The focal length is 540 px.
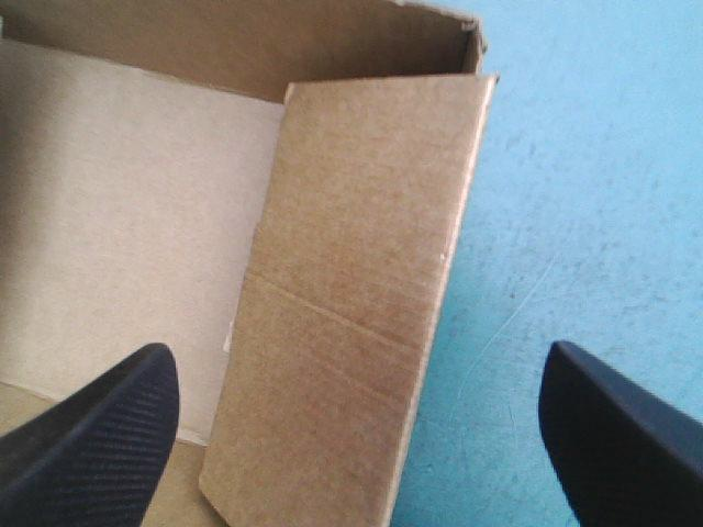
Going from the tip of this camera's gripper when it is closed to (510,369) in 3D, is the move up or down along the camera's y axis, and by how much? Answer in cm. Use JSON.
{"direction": "down", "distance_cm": 3.2}

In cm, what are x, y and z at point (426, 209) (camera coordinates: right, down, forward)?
(2.3, -0.9, 16.2)

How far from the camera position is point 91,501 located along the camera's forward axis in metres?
0.09

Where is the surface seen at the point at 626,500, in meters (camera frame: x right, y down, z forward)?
(0.045, 0.042, 0.088)

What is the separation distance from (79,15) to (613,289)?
0.28 metres

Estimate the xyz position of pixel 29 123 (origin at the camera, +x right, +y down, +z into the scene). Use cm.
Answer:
(-17.3, -6.2, 29.4)

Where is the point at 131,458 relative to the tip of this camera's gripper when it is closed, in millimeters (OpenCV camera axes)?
(-41, 8, -23)

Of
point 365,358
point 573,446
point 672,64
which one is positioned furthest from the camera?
point 672,64

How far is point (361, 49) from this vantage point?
0.686 ft

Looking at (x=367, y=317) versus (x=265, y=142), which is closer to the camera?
(x=367, y=317)

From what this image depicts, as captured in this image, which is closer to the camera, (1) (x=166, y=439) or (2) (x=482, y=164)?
(1) (x=166, y=439)

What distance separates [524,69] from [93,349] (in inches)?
10.28

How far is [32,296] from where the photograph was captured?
0.957 ft

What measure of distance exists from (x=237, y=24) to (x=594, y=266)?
0.19m

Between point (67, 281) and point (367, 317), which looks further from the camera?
point (67, 281)

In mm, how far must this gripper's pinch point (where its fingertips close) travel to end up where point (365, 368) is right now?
49

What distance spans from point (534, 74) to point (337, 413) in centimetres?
18.8

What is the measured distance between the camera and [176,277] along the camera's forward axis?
28.4 centimetres

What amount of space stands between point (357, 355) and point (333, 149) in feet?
0.24

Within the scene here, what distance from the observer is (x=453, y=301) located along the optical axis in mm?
268

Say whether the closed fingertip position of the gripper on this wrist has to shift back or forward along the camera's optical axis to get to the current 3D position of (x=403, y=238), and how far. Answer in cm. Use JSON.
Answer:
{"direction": "forward", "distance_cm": 4.4}

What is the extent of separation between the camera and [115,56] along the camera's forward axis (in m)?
0.28

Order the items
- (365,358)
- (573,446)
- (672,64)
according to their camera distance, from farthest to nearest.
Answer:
(672,64), (365,358), (573,446)

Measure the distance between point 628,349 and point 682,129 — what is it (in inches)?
4.20

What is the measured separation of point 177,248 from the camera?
0.932 feet

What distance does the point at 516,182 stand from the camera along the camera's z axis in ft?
0.87

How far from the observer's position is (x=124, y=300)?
28.6cm
